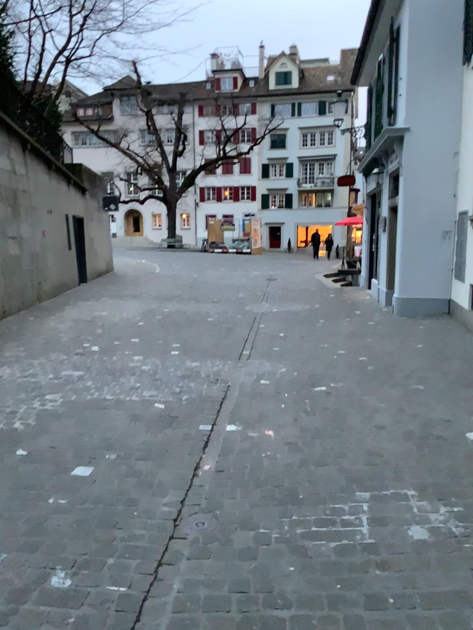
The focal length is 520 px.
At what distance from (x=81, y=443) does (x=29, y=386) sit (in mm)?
1455

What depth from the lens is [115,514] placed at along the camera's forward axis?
8.25 ft

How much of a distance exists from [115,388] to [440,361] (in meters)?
3.01

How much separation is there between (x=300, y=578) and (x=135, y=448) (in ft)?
5.20

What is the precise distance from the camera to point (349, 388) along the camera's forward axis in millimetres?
4336

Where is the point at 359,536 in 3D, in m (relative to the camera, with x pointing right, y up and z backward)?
(0.54, -1.00, -2.25)

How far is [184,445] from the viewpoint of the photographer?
11.0 ft

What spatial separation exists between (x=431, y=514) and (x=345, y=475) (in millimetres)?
547

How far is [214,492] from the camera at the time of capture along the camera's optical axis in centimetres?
274

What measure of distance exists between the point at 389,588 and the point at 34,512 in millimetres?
1667

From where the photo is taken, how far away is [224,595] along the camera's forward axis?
193 cm

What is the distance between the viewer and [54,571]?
208cm

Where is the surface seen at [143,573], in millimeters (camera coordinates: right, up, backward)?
(-374, -1073, -2082)

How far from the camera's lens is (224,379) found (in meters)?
4.80

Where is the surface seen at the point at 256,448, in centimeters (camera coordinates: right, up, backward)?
(13, -89, -329)

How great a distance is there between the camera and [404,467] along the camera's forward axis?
286cm

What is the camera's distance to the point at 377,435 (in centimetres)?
334
